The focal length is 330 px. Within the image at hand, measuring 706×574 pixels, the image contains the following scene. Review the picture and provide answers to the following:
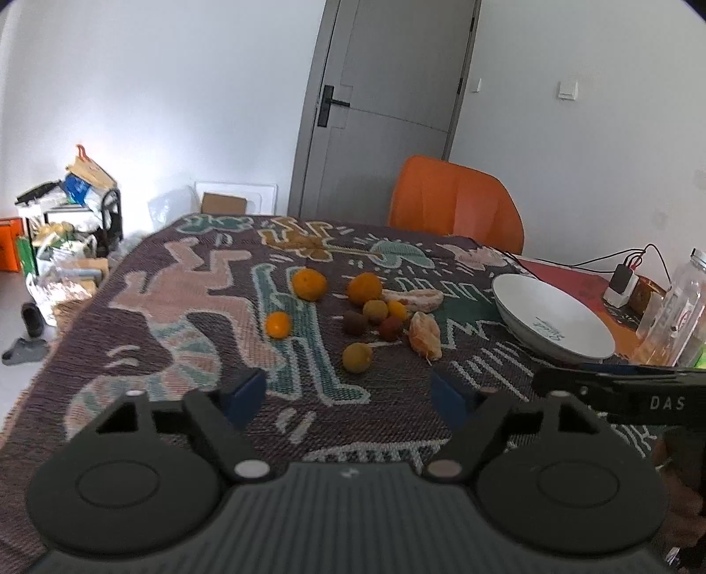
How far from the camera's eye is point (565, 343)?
0.378 meters

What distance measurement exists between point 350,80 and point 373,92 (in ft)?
0.481

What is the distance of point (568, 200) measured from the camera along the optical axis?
0.974 meters

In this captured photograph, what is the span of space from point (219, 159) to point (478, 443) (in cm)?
179.4

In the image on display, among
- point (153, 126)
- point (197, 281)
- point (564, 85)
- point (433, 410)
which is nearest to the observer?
point (433, 410)

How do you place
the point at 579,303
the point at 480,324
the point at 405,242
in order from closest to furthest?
the point at 480,324
the point at 579,303
the point at 405,242

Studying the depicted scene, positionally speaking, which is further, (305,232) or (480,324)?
(305,232)

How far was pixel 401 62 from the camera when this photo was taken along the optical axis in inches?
56.99

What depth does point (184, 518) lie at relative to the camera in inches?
1.62

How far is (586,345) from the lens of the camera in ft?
1.209

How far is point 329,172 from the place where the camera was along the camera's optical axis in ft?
5.587

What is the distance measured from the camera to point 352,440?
0.214 metres

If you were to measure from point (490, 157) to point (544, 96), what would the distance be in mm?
455

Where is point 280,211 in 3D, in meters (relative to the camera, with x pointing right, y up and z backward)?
(-0.378, 0.463, -1.754)

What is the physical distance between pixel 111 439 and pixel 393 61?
191.9 cm

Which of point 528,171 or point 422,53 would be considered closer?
point 528,171

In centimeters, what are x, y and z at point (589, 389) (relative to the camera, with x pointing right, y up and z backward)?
(12.4, -4.9, -13.0)

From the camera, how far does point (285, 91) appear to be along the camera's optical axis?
4.681ft

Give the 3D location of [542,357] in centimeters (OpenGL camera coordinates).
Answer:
(23.3, -7.5, -34.0)

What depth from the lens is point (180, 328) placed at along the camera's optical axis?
0.275 meters

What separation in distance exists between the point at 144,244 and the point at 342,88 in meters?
1.491

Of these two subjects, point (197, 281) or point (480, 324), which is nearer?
point (197, 281)

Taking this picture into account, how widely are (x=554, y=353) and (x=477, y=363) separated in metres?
0.102
